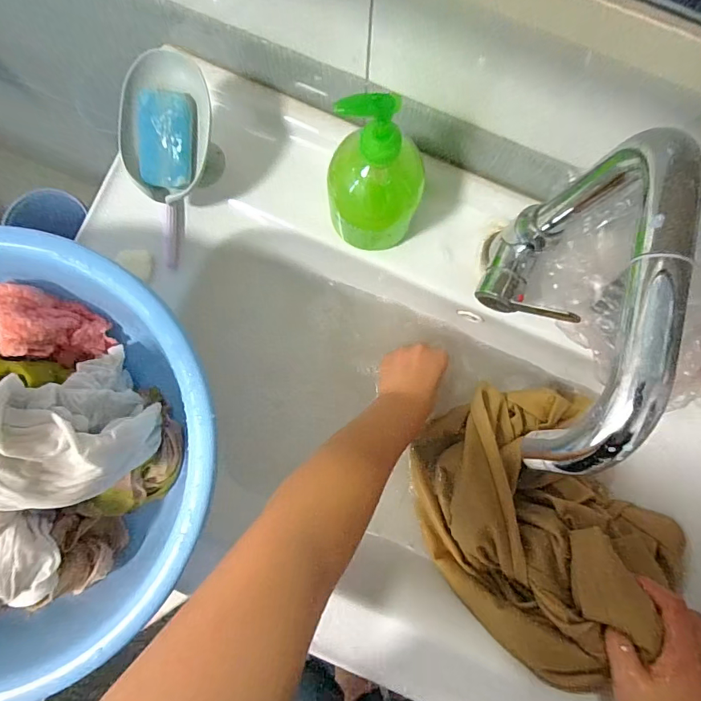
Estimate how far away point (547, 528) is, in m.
0.353
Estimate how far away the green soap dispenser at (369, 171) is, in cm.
34.8
